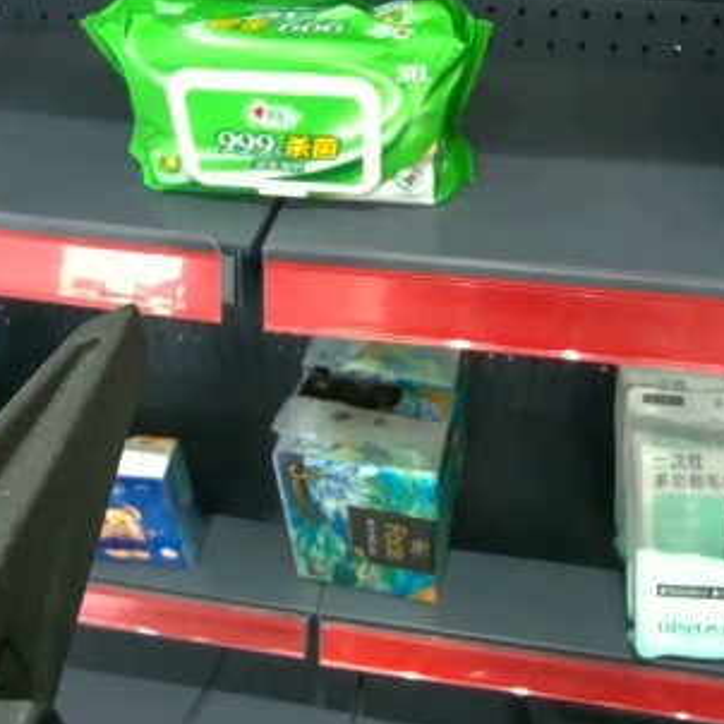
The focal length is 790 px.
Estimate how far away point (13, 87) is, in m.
0.578
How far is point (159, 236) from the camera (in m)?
0.442
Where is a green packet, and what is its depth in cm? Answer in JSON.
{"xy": [300, 92], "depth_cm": 41.3}
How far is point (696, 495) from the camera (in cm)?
68.4
